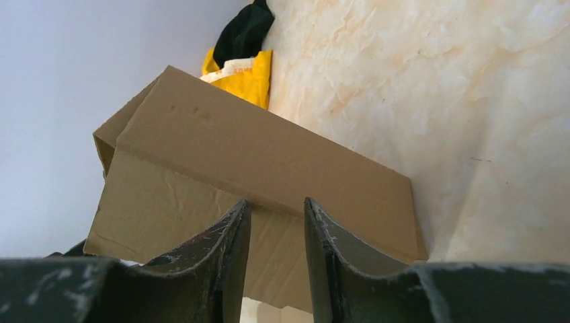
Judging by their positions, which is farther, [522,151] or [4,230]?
[4,230]

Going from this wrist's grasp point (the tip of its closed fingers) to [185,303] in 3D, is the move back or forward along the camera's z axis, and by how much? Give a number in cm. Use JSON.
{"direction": "back", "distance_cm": 9.9}

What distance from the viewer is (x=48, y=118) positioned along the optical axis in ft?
2.40

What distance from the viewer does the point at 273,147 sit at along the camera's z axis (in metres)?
0.18

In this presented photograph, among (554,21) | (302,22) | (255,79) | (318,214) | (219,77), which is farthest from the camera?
(219,77)

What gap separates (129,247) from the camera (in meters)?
0.16

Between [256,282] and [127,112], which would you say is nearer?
[127,112]

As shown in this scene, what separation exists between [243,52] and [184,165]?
1.887ft

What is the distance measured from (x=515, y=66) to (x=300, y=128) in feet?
0.41

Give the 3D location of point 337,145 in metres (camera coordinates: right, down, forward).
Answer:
(0.036, -0.013, 0.202)

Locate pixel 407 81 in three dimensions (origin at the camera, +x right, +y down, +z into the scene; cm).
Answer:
(9.7, -6.5, 22.9)

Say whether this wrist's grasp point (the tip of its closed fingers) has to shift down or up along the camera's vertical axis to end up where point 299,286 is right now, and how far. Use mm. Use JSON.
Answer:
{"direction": "down", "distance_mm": 57}

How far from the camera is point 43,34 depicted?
2.250ft

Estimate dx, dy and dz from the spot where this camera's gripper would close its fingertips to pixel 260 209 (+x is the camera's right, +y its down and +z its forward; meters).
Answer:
(-0.009, 0.004, 0.005)

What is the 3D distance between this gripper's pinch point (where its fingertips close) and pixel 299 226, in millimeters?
22

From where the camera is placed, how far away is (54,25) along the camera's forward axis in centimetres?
68.8

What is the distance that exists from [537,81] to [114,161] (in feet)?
0.70

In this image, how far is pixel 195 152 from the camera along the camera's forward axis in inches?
5.89

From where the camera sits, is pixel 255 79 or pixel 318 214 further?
pixel 255 79

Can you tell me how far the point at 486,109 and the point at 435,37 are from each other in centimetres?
7.4

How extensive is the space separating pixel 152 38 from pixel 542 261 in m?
0.87

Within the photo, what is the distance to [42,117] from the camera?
2.389 feet

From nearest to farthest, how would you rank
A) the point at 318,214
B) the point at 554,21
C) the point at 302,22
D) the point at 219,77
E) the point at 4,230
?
the point at 318,214
the point at 554,21
the point at 302,22
the point at 219,77
the point at 4,230

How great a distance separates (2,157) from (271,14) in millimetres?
752

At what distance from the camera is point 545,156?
13.8 centimetres

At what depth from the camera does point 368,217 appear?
0.582 ft

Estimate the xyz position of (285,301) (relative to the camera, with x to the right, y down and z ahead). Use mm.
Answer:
(0, 89, 187)
